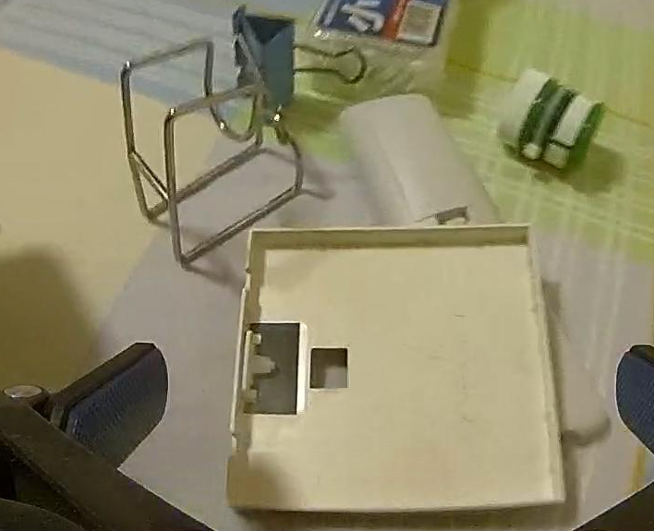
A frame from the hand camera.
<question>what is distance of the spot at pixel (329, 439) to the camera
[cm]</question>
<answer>~18.6 centimeters.</answer>
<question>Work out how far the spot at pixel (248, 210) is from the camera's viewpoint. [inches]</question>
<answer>~9.6 inches.</answer>
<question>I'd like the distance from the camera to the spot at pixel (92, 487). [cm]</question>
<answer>~7.2 centimeters.</answer>
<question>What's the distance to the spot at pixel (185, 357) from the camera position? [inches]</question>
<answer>~8.2 inches.</answer>
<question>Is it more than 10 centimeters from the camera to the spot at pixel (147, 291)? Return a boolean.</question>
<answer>True</answer>
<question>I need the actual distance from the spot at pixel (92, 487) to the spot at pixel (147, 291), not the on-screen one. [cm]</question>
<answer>~15.4 centimeters.</answer>
